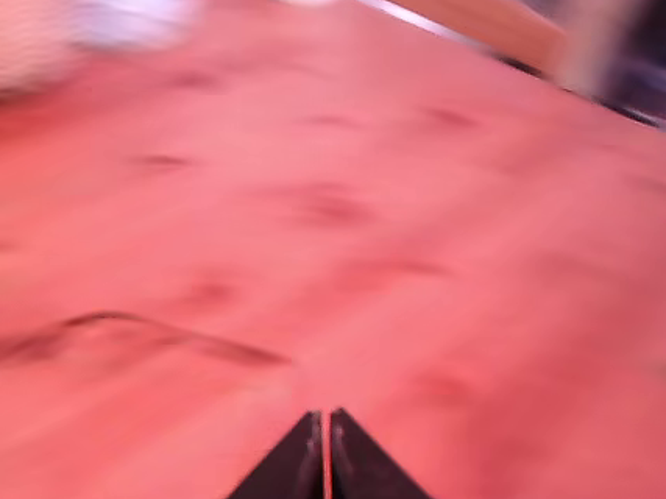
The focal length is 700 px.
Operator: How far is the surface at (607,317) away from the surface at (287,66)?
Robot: Approximately 38.1 centimeters.
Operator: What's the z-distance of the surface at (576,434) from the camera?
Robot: Approximately 38.6 centimeters.
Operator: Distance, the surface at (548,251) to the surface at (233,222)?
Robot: Approximately 22.6 centimeters.
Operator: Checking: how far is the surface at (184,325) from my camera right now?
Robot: Approximately 39.9 centimeters.
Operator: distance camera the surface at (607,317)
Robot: Approximately 46.8 centimeters.
